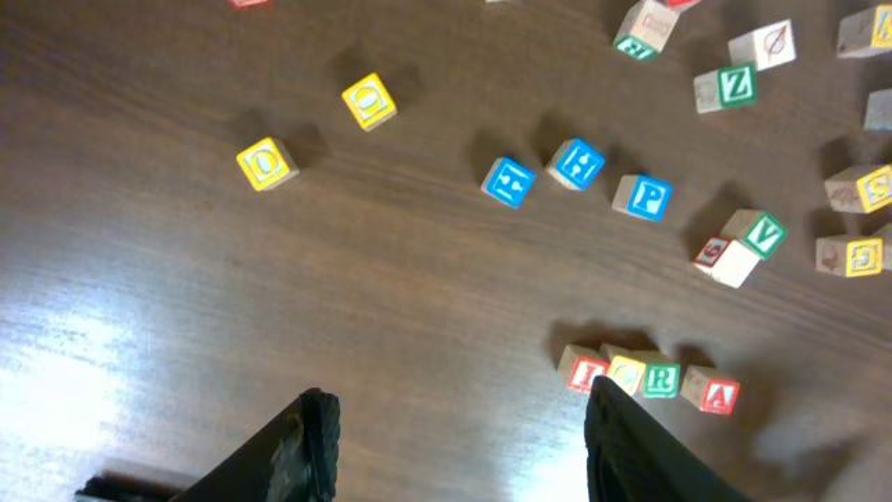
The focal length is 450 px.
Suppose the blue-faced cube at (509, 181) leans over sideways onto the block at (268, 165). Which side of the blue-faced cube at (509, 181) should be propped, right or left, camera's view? Left
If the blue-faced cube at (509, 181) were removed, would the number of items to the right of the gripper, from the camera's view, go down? Yes
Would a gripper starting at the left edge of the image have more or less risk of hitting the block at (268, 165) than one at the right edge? More
